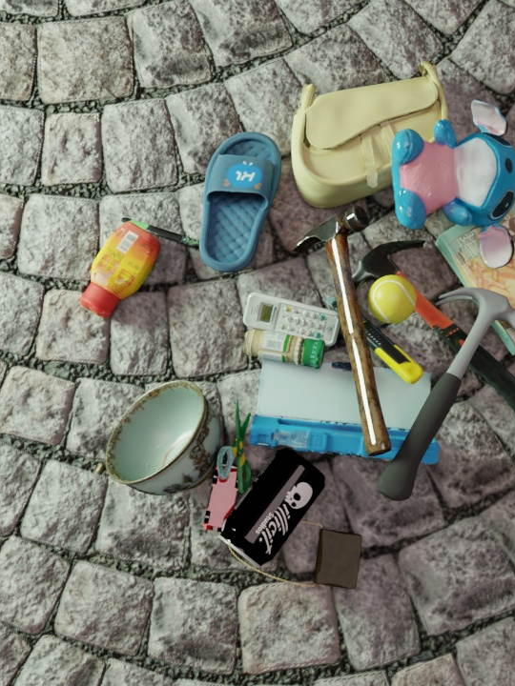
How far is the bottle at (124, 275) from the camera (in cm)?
121.3
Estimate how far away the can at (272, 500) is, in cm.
114.9
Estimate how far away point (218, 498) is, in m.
1.171
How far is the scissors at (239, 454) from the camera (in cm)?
115.9
